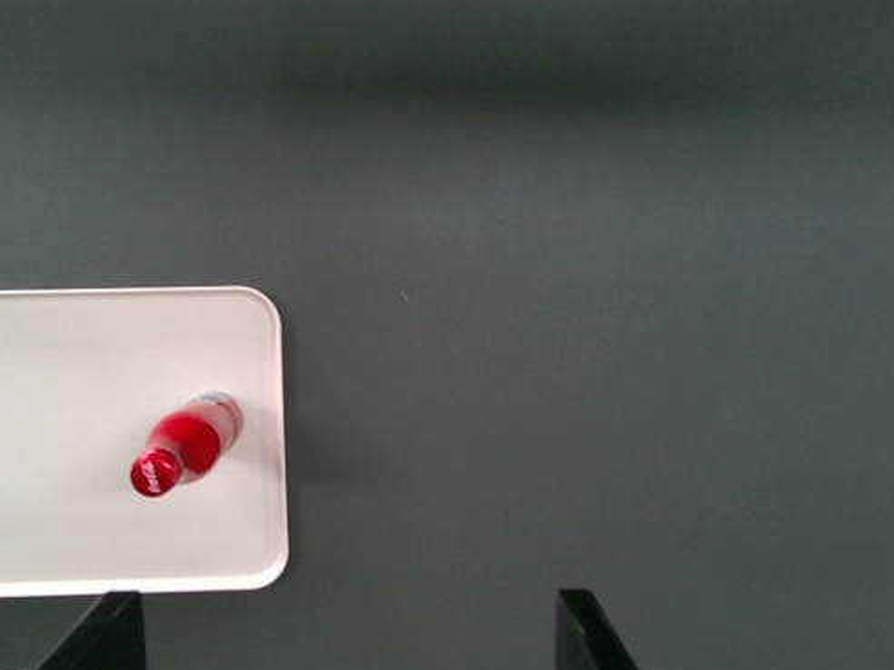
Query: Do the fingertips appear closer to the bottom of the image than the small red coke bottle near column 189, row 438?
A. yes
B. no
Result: A
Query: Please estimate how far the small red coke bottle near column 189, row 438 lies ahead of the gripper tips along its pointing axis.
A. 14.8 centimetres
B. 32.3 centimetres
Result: B
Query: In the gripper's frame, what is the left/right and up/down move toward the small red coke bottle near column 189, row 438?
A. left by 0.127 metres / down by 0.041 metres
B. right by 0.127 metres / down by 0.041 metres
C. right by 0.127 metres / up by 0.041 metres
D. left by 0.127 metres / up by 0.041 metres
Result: A
